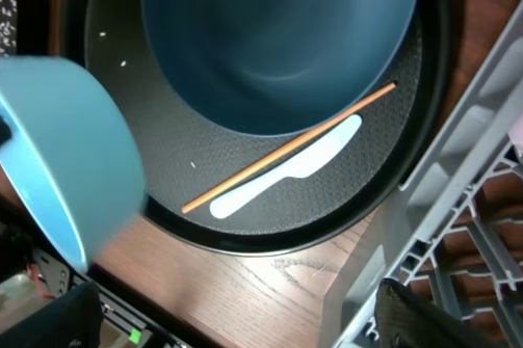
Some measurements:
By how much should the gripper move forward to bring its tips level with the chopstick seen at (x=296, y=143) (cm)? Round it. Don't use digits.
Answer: twenty-two centimetres
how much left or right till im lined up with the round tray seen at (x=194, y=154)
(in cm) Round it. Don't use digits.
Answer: five centimetres left
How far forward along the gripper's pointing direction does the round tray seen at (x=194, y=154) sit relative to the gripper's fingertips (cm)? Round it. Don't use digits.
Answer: twenty-six centimetres
